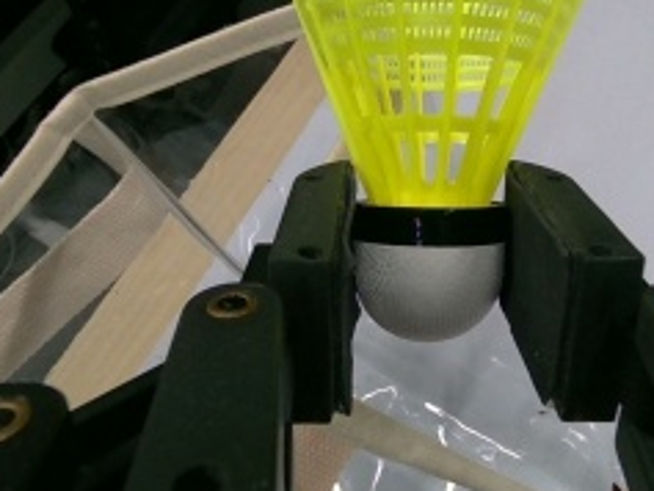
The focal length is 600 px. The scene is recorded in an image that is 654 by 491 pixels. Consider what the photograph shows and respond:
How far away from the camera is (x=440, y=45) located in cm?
8.5

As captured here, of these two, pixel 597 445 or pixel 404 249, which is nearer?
pixel 404 249

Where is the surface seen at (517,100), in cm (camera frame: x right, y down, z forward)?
(3.0, -2.2, 8.9)

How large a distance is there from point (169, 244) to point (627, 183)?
0.331 meters

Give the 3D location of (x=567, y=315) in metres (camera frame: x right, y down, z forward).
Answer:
(0.032, 0.009, 0.077)

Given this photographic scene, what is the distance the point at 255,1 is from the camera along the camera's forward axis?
1.316m

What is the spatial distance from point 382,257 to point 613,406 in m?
0.041

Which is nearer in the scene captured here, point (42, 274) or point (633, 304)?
point (633, 304)

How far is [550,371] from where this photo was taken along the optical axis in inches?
3.25

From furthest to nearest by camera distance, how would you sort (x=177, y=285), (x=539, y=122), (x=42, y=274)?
(x=177, y=285) > (x=539, y=122) > (x=42, y=274)

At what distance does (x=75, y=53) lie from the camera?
1208 mm

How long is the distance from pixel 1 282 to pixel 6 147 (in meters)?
0.361

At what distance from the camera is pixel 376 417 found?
0.161m

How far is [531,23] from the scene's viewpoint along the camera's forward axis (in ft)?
0.275

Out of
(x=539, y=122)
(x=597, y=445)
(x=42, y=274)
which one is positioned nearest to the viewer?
(x=42, y=274)

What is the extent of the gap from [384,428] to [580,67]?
1.020 feet

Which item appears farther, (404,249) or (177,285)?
(177,285)

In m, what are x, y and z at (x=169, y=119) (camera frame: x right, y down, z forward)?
(-0.396, -0.322, 1.554)

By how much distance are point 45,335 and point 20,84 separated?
144.3 cm

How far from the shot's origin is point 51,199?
5.281 ft

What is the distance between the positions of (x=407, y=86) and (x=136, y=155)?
161 millimetres

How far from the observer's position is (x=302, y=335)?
81 millimetres

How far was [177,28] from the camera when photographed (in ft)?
3.762
